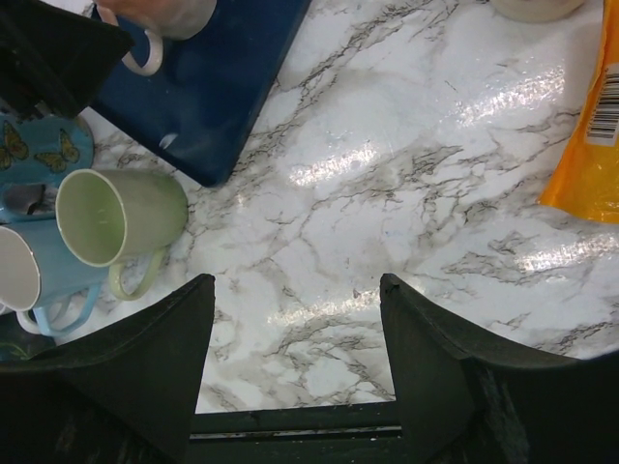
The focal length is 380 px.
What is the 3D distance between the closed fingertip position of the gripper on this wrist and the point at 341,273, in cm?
20.7

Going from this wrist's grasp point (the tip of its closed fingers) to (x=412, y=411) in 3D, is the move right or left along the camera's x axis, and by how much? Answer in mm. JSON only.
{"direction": "right", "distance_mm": 33}

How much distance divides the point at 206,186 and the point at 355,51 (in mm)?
187

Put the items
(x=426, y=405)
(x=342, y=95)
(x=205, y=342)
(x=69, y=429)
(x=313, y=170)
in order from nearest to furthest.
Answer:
1. (x=69, y=429)
2. (x=426, y=405)
3. (x=205, y=342)
4. (x=342, y=95)
5. (x=313, y=170)

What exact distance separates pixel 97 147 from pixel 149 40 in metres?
0.150

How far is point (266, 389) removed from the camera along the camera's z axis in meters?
0.408

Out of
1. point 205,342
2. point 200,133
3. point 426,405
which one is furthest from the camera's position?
point 200,133

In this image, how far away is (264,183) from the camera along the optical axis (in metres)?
0.366

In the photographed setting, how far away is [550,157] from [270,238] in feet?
0.805

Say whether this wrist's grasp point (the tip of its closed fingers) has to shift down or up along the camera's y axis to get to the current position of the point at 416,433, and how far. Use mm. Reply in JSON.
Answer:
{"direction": "down", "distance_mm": 33}

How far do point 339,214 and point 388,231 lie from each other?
4.6cm

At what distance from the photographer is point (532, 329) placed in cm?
30.2

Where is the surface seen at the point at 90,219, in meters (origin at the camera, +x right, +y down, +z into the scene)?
(-0.219, -0.014, 0.372)

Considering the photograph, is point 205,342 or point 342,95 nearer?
point 205,342

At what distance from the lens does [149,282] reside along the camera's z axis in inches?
15.11

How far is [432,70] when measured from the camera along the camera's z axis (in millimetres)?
296

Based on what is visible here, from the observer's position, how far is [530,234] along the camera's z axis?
291mm

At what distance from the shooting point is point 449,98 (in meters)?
0.295

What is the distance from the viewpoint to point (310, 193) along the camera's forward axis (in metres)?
0.351

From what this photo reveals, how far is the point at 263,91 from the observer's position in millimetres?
342

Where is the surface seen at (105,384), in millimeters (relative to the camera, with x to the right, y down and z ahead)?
(-38, 28, 70)

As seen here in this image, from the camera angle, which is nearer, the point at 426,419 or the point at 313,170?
the point at 426,419

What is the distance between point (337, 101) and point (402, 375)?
26.5cm

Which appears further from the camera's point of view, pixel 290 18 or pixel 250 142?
pixel 250 142

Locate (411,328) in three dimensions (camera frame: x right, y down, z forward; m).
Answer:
(0.027, 0.025, 0.102)

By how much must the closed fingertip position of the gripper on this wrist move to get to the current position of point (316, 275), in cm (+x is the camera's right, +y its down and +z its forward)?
(1.0, 1.9, 21.4)

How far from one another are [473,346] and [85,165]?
467 mm
